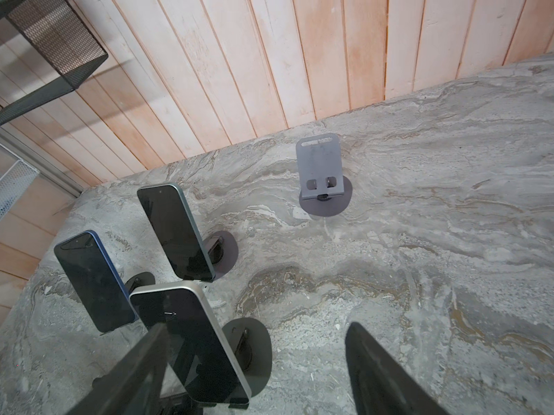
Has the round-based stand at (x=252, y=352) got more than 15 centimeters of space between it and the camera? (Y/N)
Y

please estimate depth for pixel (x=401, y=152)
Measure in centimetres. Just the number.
39.2

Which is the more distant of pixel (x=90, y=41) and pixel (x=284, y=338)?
pixel (x=90, y=41)

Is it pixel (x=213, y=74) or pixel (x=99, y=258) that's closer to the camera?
pixel (x=99, y=258)

